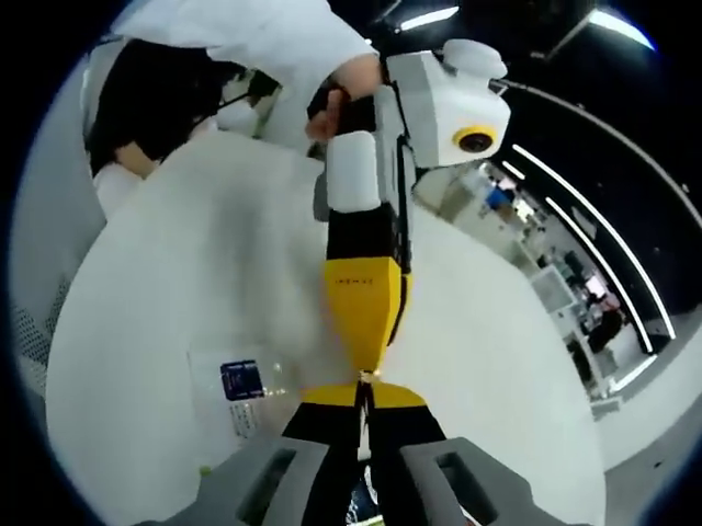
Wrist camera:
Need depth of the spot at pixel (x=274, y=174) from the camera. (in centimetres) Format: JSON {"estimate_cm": 26.7}
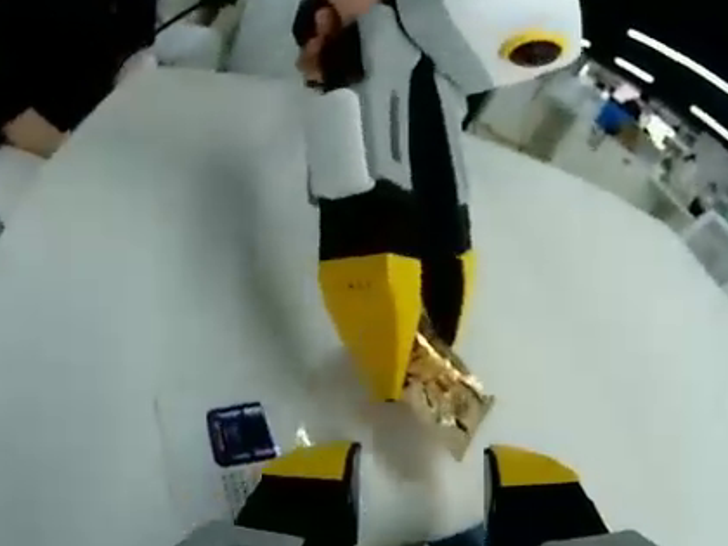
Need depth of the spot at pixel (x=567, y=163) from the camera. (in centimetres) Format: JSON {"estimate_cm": 234.0}
